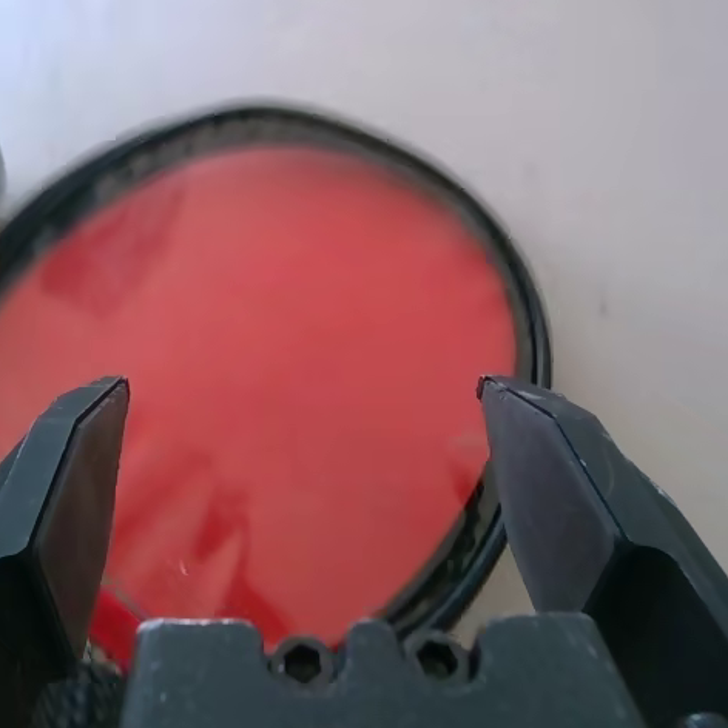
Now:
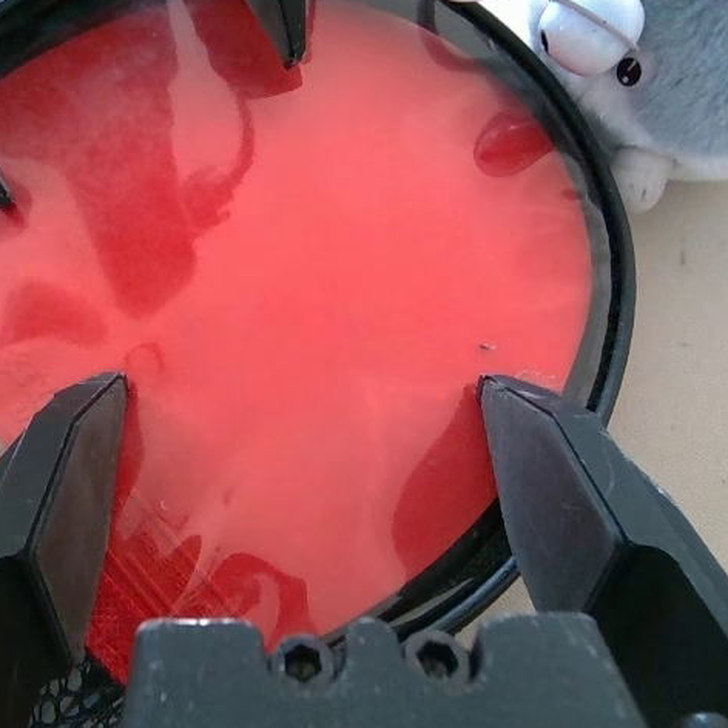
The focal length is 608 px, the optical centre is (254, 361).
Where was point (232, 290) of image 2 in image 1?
[234, 391]
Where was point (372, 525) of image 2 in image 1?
[351, 561]
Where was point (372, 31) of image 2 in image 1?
[328, 178]
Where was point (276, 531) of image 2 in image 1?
[278, 571]
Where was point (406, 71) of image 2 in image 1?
[357, 205]
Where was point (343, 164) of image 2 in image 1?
[312, 284]
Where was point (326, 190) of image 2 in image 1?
[300, 306]
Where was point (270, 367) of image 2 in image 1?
[266, 446]
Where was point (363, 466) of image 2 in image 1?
[341, 516]
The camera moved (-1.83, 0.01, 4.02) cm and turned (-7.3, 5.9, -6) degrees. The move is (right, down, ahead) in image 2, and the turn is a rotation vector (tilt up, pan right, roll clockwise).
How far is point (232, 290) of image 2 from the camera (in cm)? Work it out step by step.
In image 1: (234, 391)
Lens distortion: small
Corrected for the turn = (234, 391) rotated by (7.3, -5.9, 6) degrees = (172, 308)
Disparity in x = 172 − 232 = -60 px
Pixels from centre = 172 − 254 = -82 px
Depth = (focal length × move right − pixels from centre × move ahead) ÷ disparity = (608 × (-1.83) − (-82) × 4.02) ÷ (-60) = (-1112.64 − (-329.64)) ÷ (-60) = -783 ÷ (-60) = 13.1 cm
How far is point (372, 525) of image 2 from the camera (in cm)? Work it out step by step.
In image 1: (351, 561)
Lens distortion: small
Corrected for the turn = (351, 561) rotated by (7.3, -5.9, 6) degrees = (269, 482)
Disparity in x = 269 − 372 = -103 px
Pixels from centre = 269 − 254 = 15 px
Depth = (focal length × move right − pixels from centre × move ahead) ÷ disparity = (608 × (-1.83) − 15 × 4.02) ÷ (-103) = (-1112.64 − 60.3) ÷ (-103) = -1172.94 ÷ (-103) = 11.4 cm
